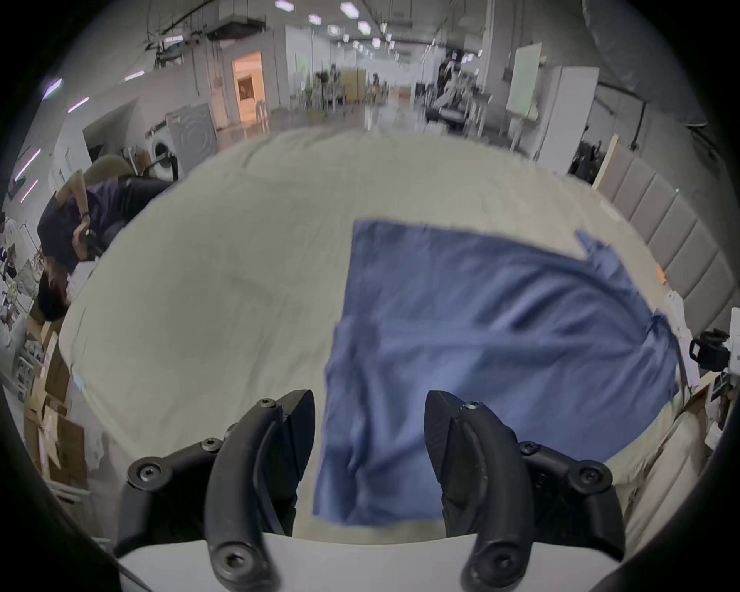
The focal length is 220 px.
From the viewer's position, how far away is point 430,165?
504mm

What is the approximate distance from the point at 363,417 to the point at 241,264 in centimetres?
24.2

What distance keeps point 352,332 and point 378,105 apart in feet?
23.246

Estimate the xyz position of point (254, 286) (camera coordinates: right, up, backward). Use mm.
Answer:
(-141, 13, -243)

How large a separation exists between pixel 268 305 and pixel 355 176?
0.348 meters

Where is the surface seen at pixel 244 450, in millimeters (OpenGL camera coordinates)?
(-40, -49, -51)

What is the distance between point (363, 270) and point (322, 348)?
0.354 ft

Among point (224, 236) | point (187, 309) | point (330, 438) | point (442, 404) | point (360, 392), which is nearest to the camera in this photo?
point (442, 404)

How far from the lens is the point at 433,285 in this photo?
254 mm

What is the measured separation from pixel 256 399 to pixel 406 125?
14.793 feet

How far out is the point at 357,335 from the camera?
21.1 cm

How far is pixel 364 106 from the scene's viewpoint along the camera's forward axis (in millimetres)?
4584

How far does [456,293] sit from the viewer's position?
0.248m

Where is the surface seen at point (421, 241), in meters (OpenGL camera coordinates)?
(0.073, 0.078, -0.301)

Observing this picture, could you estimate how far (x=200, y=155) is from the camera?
5.005ft

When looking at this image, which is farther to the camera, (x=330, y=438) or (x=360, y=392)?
(x=360, y=392)

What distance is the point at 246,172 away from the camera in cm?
47.3

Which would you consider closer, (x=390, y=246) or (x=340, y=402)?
(x=340, y=402)

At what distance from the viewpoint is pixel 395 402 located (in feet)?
0.581

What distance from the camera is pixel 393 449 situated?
151 mm

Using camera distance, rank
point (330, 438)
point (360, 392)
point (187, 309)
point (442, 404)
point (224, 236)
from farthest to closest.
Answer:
point (224, 236), point (187, 309), point (360, 392), point (330, 438), point (442, 404)

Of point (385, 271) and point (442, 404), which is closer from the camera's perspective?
point (442, 404)

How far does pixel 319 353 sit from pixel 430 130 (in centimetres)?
335.3
